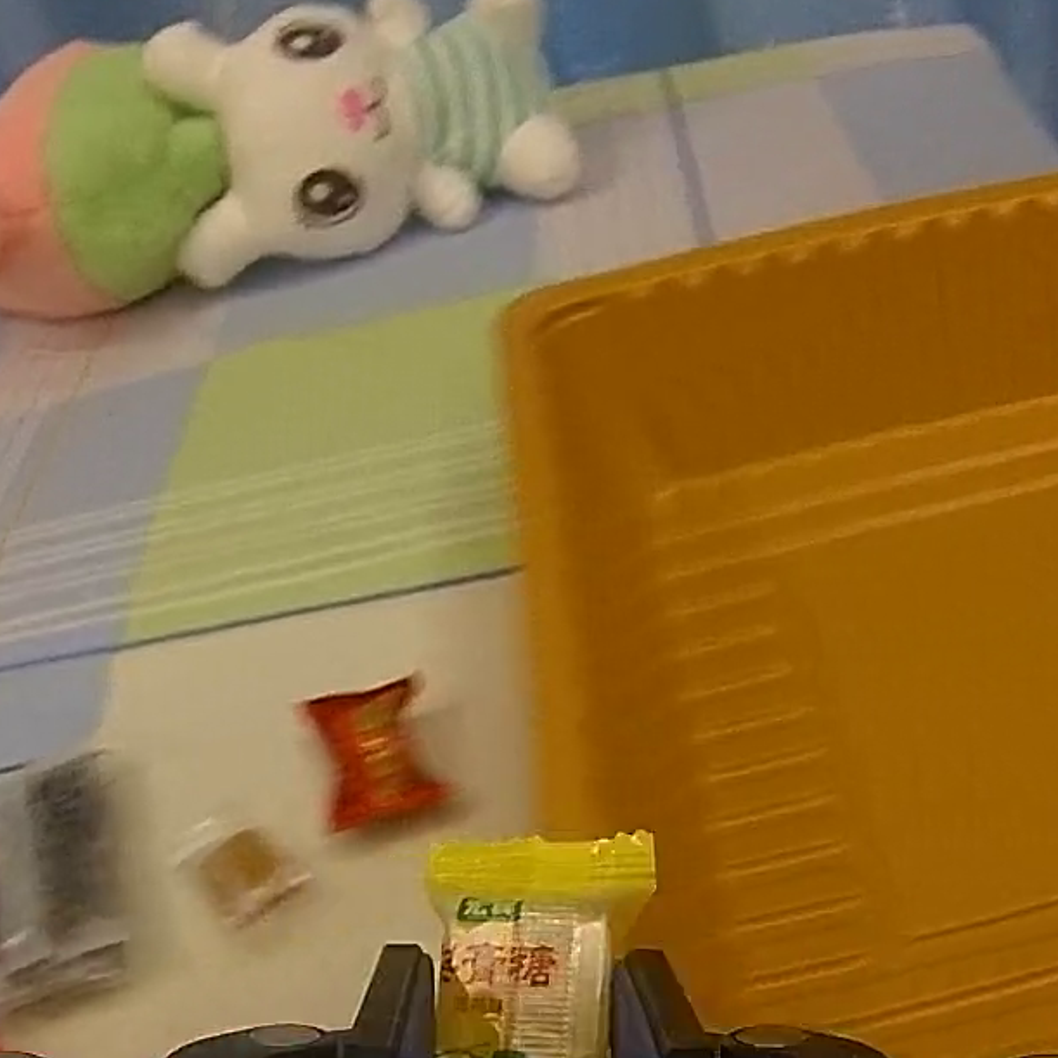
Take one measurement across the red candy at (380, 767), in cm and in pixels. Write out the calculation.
True span ≈ 4.0 cm
Opposite edges: (362, 689), (396, 834)
Span in pixels = sqrt((396 - 362)^2 + (834 - 689)^2) = 149 px
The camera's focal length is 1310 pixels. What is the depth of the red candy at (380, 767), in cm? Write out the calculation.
Depth = focal length * true span / span in pixels = 1310 * 4.0 / 149 = 35.2 cm
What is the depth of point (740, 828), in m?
0.307
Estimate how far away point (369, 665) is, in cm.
38.8
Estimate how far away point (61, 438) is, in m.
0.547
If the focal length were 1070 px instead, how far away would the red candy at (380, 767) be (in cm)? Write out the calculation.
Depth = focal length * true span / span in pixels = 1070 * 4.0 / 149 = 28.7 cm
